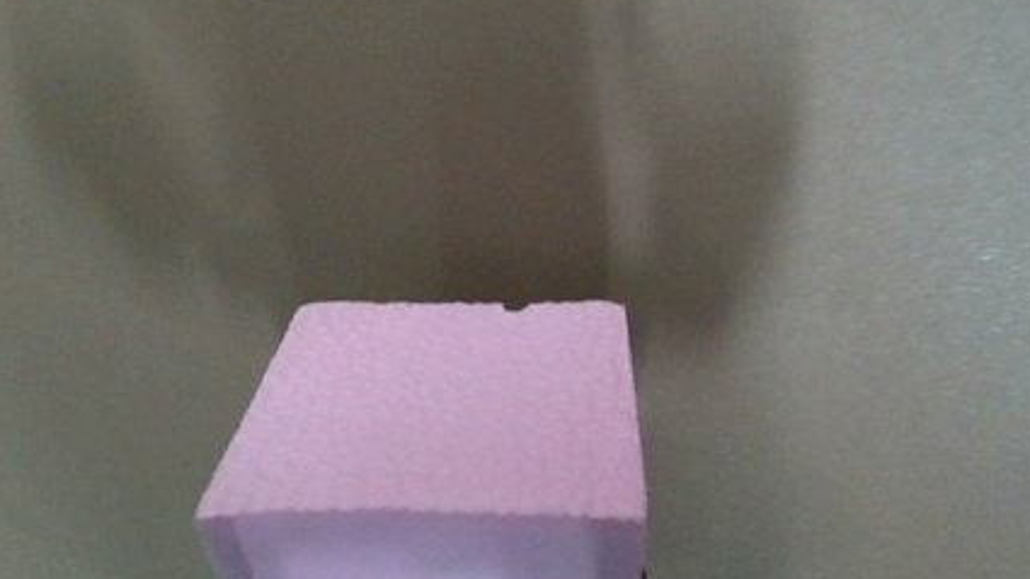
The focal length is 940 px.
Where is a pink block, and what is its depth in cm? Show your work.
Pixel: (422, 507)
Endpoints: (214, 565), (641, 565)
Apparent size = 641 − 214 = 427 px
Real size ≈ 5.7 cm
Depth = focal length × real size ÷ apparent size = 940 × 5.7 ÷ 427 = 12.5 cm
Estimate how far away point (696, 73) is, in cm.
16.1
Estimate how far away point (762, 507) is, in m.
0.191
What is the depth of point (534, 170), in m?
0.174
